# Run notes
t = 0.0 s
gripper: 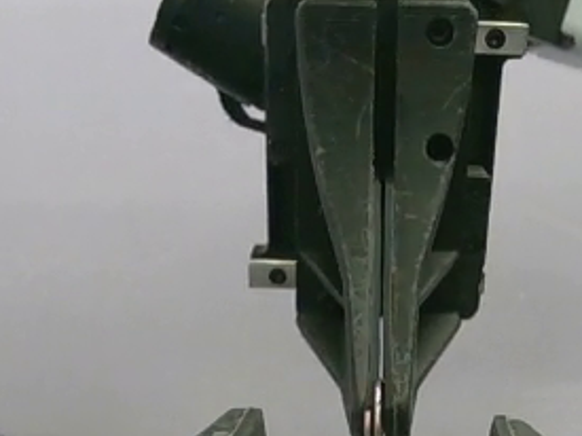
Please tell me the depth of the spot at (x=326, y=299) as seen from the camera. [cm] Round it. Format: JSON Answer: {"answer_cm": 26}
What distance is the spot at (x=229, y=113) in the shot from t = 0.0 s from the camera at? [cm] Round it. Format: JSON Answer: {"answer_cm": 37}
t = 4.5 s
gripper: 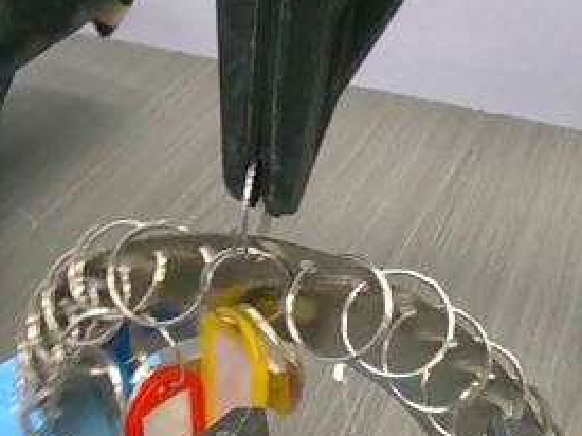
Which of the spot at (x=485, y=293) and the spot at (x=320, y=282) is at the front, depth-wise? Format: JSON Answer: {"answer": "spot at (x=320, y=282)"}
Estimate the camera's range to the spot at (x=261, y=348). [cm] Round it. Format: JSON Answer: {"answer_cm": 18}
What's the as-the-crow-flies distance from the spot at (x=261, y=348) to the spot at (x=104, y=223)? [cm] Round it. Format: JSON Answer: {"answer_cm": 38}
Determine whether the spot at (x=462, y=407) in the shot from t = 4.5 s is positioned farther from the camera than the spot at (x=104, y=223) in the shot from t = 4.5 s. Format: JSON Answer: {"answer": false}
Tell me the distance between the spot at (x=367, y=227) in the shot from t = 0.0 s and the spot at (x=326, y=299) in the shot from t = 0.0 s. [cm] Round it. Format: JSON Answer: {"answer_cm": 5}
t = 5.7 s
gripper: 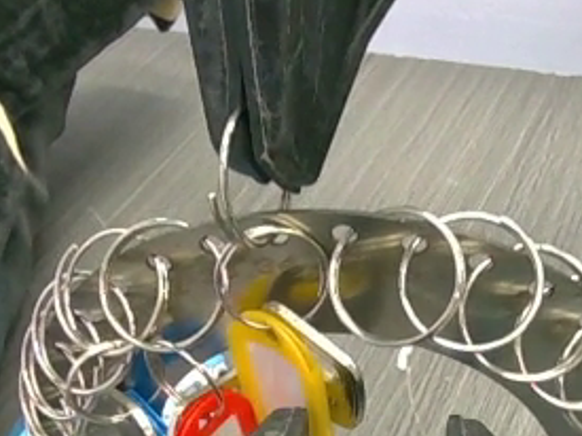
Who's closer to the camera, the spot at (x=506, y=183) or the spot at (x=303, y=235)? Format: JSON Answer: {"answer": "spot at (x=303, y=235)"}
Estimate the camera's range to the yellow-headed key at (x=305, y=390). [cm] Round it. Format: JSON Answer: {"answer_cm": 14}
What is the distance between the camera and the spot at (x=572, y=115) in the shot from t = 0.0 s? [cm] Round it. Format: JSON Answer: {"answer_cm": 68}
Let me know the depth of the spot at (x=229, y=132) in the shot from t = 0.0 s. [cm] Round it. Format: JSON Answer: {"answer_cm": 77}
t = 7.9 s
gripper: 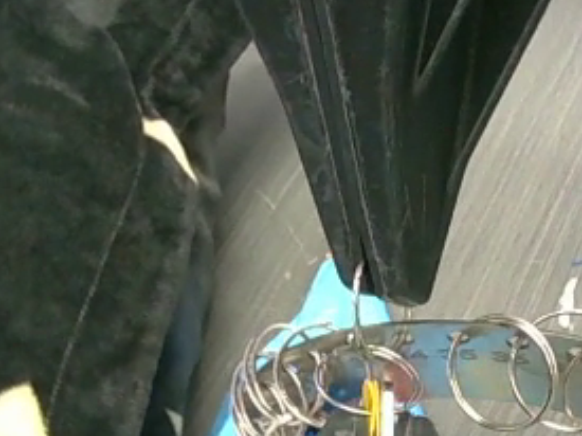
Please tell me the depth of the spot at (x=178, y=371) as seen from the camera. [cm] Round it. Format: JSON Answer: {"answer_cm": 43}
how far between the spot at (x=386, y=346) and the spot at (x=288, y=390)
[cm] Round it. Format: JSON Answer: {"answer_cm": 3}
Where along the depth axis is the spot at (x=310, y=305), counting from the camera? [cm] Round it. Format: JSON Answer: {"answer_cm": 48}
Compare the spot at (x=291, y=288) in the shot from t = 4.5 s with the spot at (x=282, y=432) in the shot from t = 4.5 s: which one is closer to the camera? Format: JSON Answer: {"answer": "spot at (x=291, y=288) in the shot from t = 4.5 s"}
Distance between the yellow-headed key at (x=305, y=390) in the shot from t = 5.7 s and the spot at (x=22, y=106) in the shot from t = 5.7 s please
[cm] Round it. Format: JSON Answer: {"answer_cm": 37}
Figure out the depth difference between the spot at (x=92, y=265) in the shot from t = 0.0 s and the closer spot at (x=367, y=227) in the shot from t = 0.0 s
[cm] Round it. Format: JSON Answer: {"answer_cm": 60}
